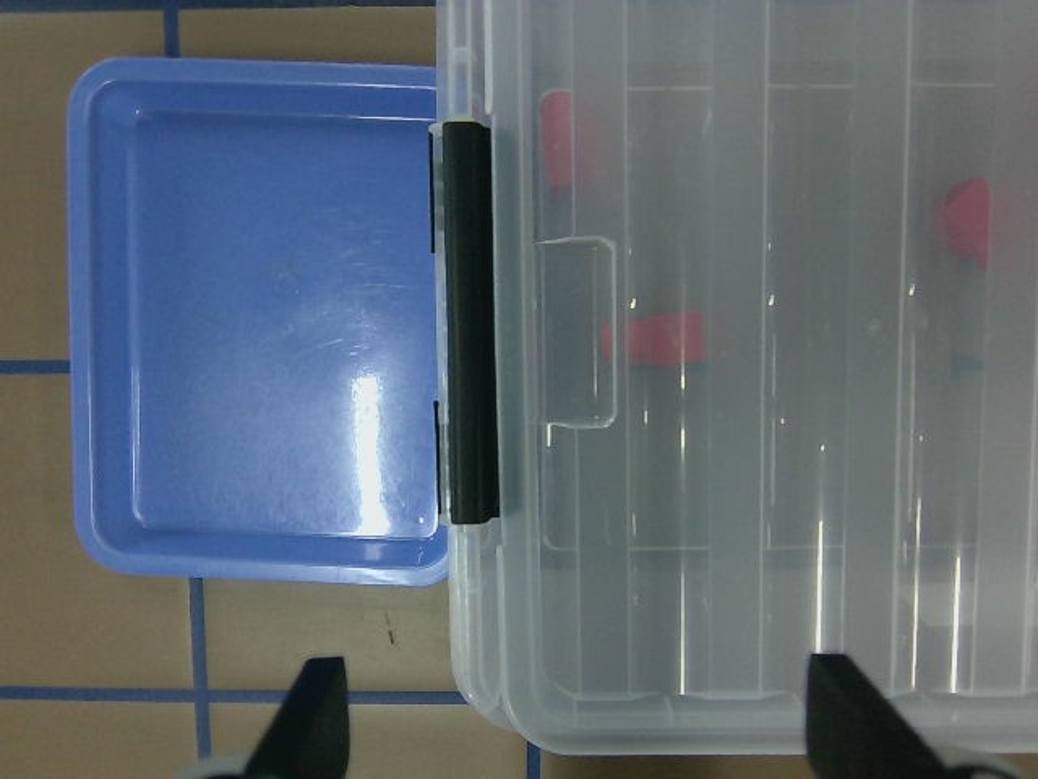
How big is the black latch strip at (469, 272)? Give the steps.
Real span ≈ 17.5 cm
Edge pixels: (467, 122), (474, 522)
Span in pixels = √((474 - 467)² + (522 - 122)²) = 400 px
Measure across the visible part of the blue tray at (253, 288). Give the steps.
Real span ≈ 33.4 cm
Edge pixels: (251, 61), (260, 577)
Span in pixels = √((260 - 251)² + (577 - 61)²) = 516 px
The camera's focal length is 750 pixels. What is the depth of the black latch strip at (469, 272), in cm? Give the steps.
Distance = focal length × real span / span in pixels = 750 × 17.5 / 400 = 32.8 cm
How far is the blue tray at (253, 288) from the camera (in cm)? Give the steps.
Distance = focal length × real span / span in pixels = 750 × 33.4 / 516 = 48.5 cm
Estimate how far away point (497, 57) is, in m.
0.32
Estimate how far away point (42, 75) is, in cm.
49.6
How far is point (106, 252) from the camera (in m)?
0.49
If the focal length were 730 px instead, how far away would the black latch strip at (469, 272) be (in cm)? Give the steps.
Distance = focal length × real span / span in pixels = 730 × 17.5 / 400 = 31.9 cm
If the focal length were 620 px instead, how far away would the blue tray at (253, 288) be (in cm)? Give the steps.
Distance = focal length × real span / span in pixels = 620 × 33.4 / 516 = 40.1 cm
